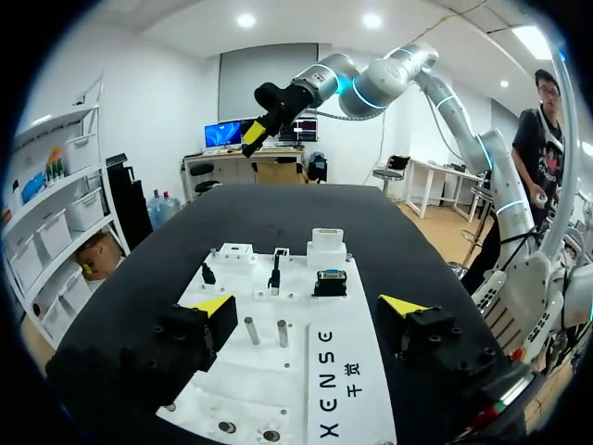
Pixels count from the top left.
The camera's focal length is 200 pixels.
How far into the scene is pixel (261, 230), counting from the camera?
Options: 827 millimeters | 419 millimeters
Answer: 419 millimeters
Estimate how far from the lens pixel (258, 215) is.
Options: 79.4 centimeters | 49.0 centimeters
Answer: 49.0 centimeters
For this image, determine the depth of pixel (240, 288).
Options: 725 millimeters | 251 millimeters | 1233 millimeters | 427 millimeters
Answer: 251 millimeters
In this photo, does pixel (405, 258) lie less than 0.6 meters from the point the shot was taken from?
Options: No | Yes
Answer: Yes
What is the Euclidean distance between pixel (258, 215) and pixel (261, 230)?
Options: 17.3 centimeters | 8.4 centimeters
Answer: 8.4 centimeters
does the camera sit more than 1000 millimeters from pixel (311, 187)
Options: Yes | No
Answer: No
